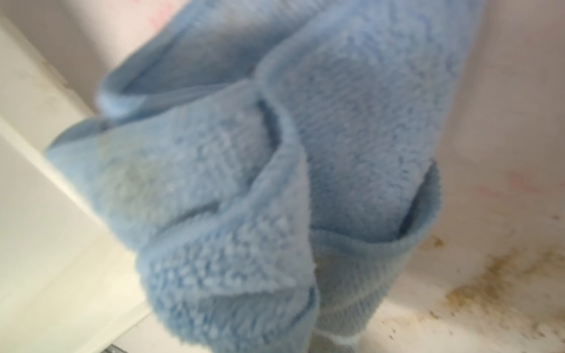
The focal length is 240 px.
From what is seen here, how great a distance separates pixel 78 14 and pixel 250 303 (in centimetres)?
12.1

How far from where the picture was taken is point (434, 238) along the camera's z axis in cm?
8.9

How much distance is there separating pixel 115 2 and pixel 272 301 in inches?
4.35

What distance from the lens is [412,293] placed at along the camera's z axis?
9.9cm

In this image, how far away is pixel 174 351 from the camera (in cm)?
16.9

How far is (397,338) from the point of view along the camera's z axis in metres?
0.11

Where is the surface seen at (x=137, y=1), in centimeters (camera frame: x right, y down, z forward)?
(-5.3, -5.9, 8.1)

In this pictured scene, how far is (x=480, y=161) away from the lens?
0.08m

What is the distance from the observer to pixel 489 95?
2.73 inches

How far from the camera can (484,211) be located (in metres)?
0.08

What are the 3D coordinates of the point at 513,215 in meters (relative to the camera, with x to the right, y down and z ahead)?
(0.071, 0.011, 0.080)

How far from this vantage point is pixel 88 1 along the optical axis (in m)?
0.09

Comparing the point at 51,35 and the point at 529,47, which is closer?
the point at 529,47

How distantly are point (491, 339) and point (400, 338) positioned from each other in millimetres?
32

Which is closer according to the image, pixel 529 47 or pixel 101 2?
pixel 529 47

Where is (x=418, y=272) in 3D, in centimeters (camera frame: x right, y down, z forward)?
(5.2, 3.4, 9.5)

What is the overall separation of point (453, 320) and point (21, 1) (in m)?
0.21

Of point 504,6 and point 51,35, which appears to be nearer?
point 504,6

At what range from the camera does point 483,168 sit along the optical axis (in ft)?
0.25

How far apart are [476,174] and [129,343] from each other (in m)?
0.25

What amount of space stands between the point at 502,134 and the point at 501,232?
3.1cm
